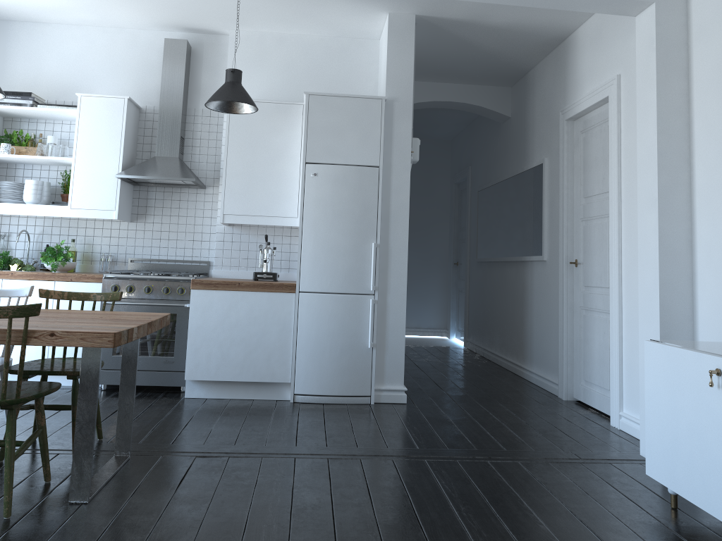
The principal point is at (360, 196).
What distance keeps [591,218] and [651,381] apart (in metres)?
2.24

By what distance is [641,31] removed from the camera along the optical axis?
3811 millimetres

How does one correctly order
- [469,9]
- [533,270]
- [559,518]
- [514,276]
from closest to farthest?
[559,518] → [469,9] → [533,270] → [514,276]

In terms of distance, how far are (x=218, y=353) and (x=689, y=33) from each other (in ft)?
12.5

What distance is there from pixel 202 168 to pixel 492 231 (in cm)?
355

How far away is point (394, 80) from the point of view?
16.5ft

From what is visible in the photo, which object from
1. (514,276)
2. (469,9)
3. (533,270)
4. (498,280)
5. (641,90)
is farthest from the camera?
(498,280)

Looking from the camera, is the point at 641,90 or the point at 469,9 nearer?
the point at 641,90

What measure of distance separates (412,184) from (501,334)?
3482 millimetres

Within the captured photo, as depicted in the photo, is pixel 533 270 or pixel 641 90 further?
pixel 533 270

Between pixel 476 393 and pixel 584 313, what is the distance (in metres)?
1.12

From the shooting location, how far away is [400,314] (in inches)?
190

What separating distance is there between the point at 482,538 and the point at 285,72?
419cm

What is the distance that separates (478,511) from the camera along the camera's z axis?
8.72 ft

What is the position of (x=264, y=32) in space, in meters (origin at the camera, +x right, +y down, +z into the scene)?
(-0.87, -1.49, 5.62)

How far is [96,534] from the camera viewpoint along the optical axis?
2299 millimetres

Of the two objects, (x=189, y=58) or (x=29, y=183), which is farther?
(x=189, y=58)

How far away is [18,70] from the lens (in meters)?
5.55

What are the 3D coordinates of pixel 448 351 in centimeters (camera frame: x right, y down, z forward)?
(112, 197, 792)

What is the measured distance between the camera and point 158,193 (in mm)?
5533

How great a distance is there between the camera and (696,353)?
255 centimetres

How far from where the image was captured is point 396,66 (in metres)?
5.04

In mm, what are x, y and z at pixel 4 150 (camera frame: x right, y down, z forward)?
(-2954, -383, 5145)
